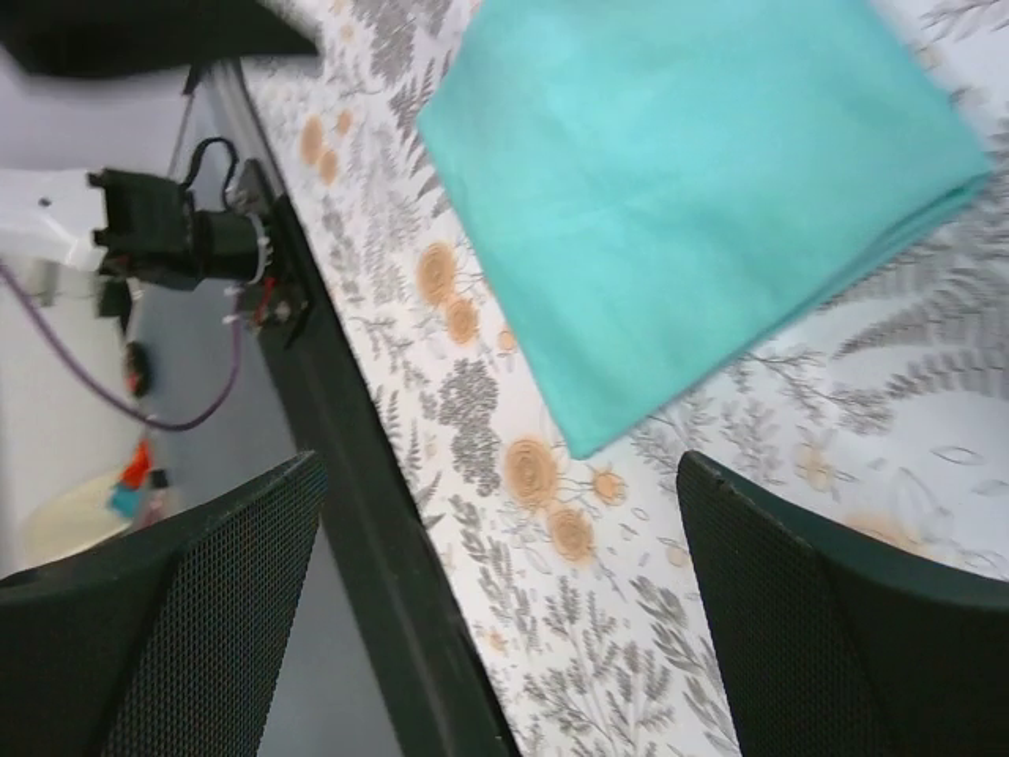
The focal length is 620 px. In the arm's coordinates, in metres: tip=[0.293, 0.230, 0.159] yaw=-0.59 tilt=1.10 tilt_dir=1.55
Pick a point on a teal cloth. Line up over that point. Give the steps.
Teal cloth: pixel (670, 172)
Where the gripper would land: (770, 426)
Offset right in the image ≈ -0.043 m
Offset up in the image ≈ 0.111 m
Image right, in the arm's axes = (cos(yaw), sin(yaw)) = (cos(-0.59), sin(-0.59)) = (0.831, -0.556)
Image up, in the arm's axes = (-sin(yaw), cos(yaw)) = (0.556, 0.831)
Move = offset right · image right + offset up · image up = -0.043 · (0.831, -0.556) + 0.111 · (0.556, 0.831) = (0.026, 0.116) m
Goal = tip + move = (0.293, 0.230) + (0.026, 0.116) = (0.319, 0.346) m
Distance to move = √(0.026² + 0.116²) = 0.119 m
Lined up to begin with (within 0.02 m)? 0.119 ≥ 0.02, so no
